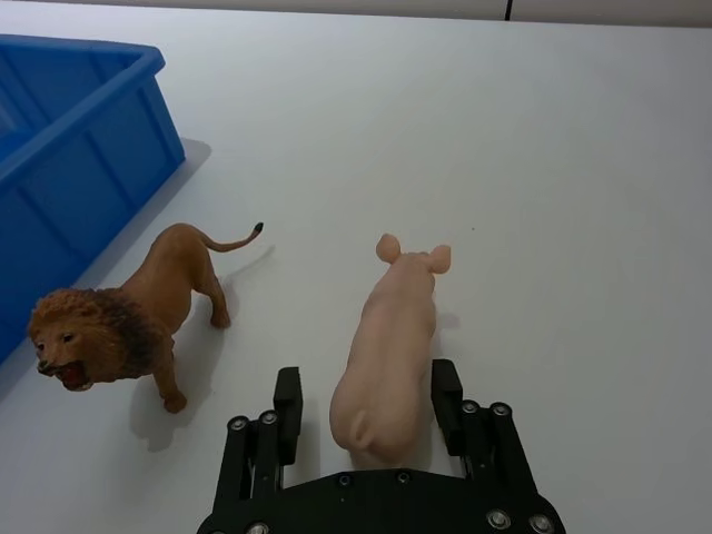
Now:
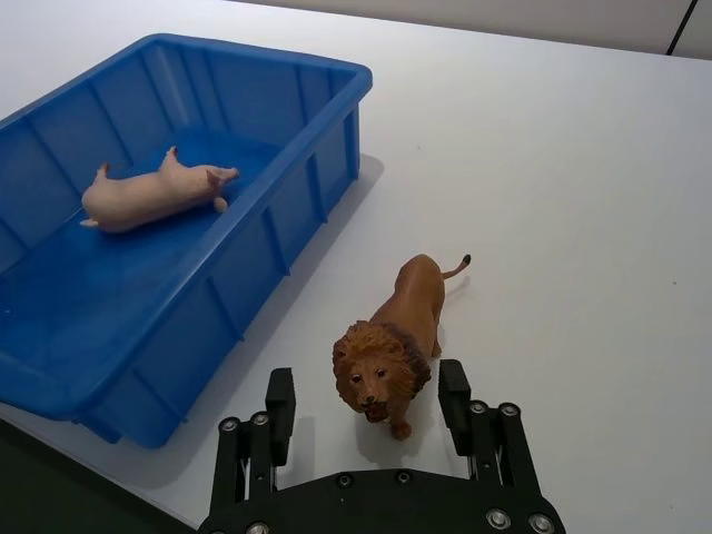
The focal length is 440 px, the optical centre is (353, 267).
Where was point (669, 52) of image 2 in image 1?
[506, 18]
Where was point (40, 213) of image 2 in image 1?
out of view
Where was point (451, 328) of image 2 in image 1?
[247, 297]
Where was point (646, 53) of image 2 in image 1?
[484, 21]
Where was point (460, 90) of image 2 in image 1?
[302, 70]
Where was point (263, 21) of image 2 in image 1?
[116, 21]
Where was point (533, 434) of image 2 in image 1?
[310, 389]
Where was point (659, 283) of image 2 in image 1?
[459, 229]
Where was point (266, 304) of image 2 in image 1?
hidden
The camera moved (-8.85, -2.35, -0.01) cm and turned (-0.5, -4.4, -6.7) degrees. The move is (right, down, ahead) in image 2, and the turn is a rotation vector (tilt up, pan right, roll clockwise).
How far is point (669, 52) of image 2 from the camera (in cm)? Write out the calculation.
In image 1: (506, 18)
Lens distortion: small
Corrected for the turn = (506, 18) rotated by (0.5, 4.4, 6.7) degrees = (576, 27)
Parallax in x = 576 - 669 = -93 px
Pixels from centre = 576 - 353 = 223 px
Depth = (focal length * move right - pixels from centre * move ahead) / parallax = (440 * (-8.85) - 223 * (-0.01)) / (-93) = (-3894 - (-2.23)) / (-93) = -3891.77 / (-93) = 41.8 cm
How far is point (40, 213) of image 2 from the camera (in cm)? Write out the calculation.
In image 1: out of view, so can't triangulate
Estimated depth: about 27.0 cm
